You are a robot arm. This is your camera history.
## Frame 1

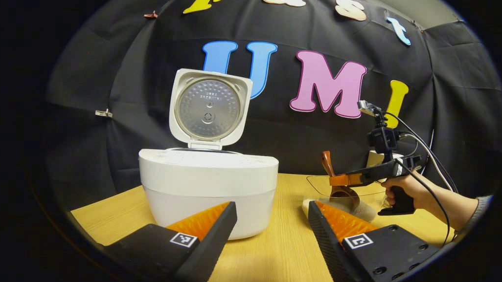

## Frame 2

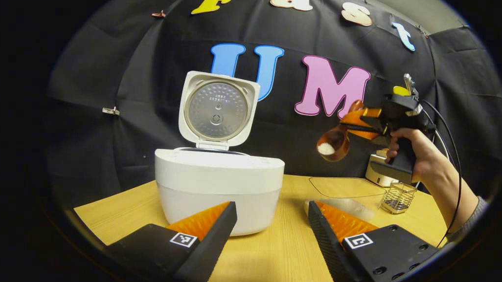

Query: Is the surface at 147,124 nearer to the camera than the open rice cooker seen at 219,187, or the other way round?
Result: open rice cooker seen at 219,187
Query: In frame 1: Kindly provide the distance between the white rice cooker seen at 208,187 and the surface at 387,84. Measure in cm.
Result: 88.0
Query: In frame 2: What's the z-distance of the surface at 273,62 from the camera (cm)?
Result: 58.5
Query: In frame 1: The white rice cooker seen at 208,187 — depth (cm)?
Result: 19.3
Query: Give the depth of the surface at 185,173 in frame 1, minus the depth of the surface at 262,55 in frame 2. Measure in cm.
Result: -40.1
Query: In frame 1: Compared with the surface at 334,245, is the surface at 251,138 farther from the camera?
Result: Yes.
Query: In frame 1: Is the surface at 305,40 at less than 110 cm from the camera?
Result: Yes.
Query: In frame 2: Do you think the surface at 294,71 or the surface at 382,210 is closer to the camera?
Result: surface at 382,210
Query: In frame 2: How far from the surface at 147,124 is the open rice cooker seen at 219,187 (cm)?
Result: 68.3
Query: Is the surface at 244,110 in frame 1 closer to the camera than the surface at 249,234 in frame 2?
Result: No.
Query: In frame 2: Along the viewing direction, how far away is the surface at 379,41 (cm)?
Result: 46.7
